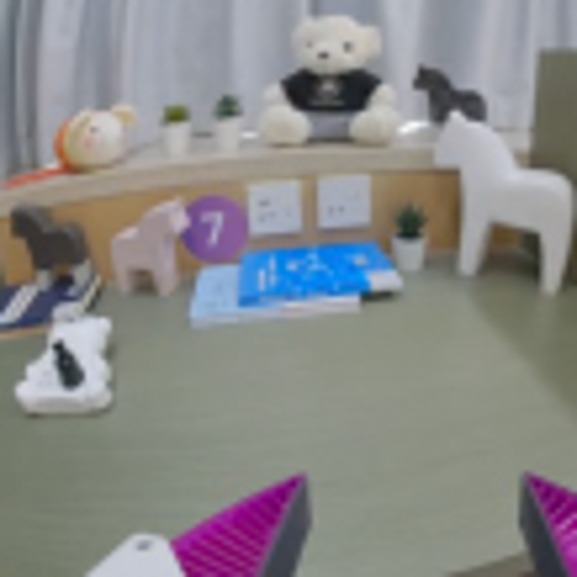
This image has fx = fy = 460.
Seen from the camera, pixel (442, 113) lies further off than pixel (219, 447) by about 35.5cm.
Pixel (352, 198) lies at a distance from pixel (452, 55) of about 66.2cm.
The picture puts pixel (452, 55) at a depth of 108.9cm.
Between pixel (373, 373) and pixel (346, 558), the one that lies farther from the camera is pixel (373, 373).
Along the camera's viewing axis, pixel (193, 277) is 79.4cm out.
The scene depth at pixel (352, 198) is 76.6cm.
Pixel (442, 113) lies at a distance from pixel (193, 277) of about 53.8cm.
